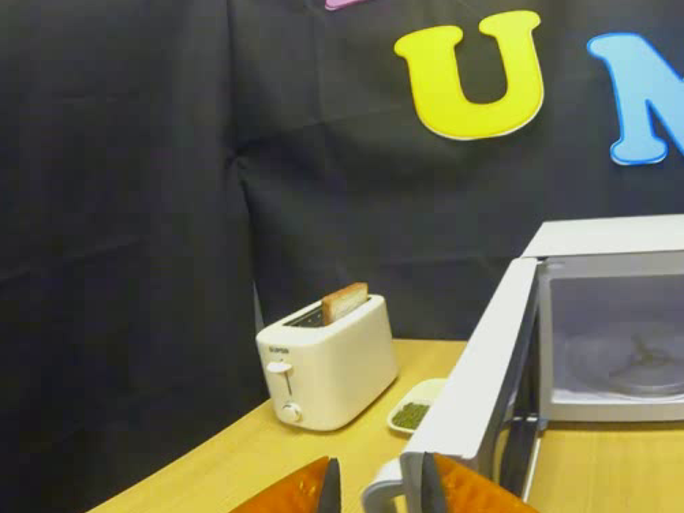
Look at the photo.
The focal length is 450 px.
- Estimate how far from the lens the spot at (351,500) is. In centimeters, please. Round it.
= 40
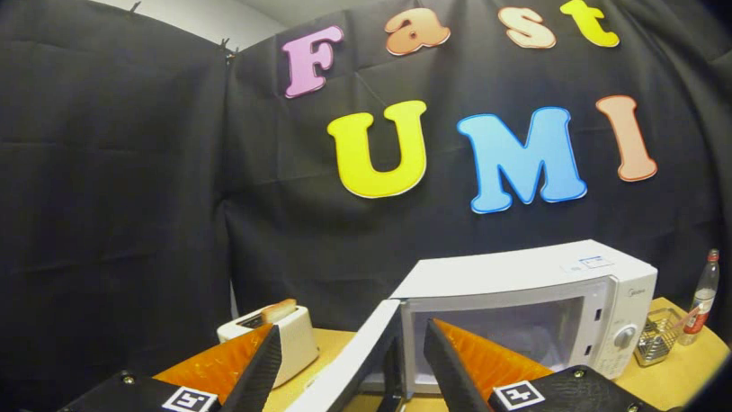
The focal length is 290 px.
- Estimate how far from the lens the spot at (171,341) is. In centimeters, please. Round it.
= 67
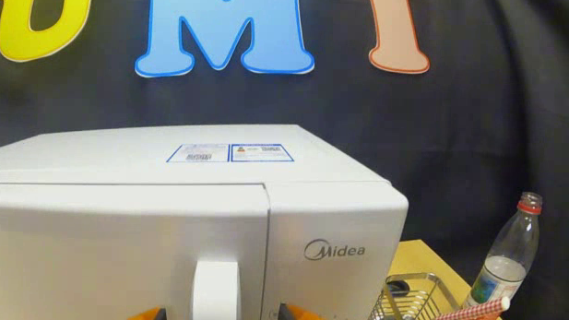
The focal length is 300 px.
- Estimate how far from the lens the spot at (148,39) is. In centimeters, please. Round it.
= 50
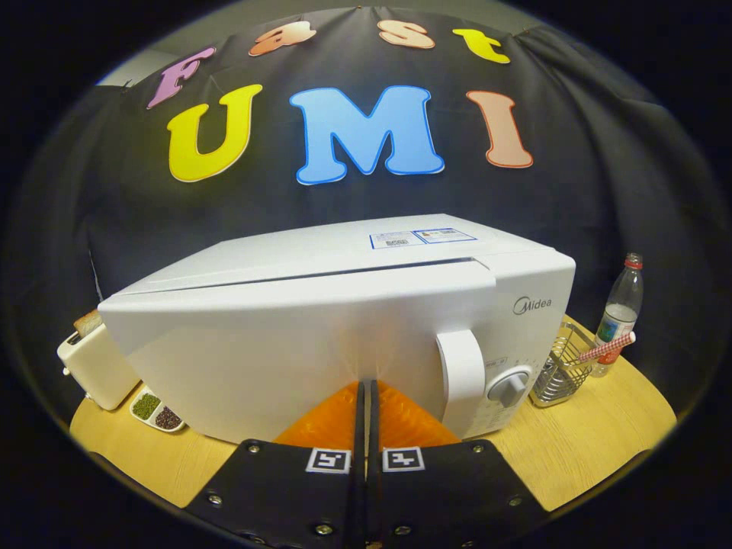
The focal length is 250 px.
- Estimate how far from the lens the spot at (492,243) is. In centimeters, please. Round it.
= 16
